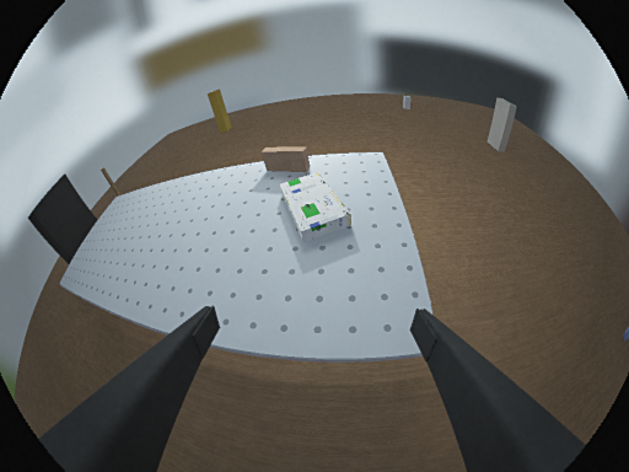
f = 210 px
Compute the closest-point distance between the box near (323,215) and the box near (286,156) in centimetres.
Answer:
6.2
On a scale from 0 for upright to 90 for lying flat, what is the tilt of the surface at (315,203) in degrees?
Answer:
90
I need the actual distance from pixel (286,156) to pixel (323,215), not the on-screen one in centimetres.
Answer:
24.6
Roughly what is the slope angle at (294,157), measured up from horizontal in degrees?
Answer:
87
